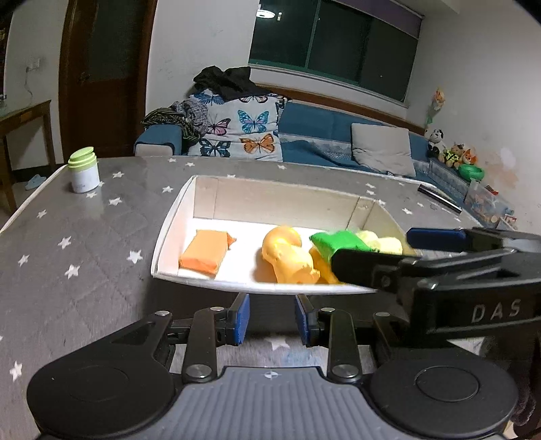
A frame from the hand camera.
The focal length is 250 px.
Between the point at (327, 262) and the point at (251, 133), the one more in the foreground is the point at (327, 262).
Measured point to point, the point at (337, 104) and the point at (423, 218) are 204 cm apart.
The depth of the point at (134, 328) is 8 cm.
Along the camera's viewing axis, the point at (337, 104) is 211 cm out.
From the camera, the point at (302, 62) is more distant than the point at (151, 135) by 103 cm.
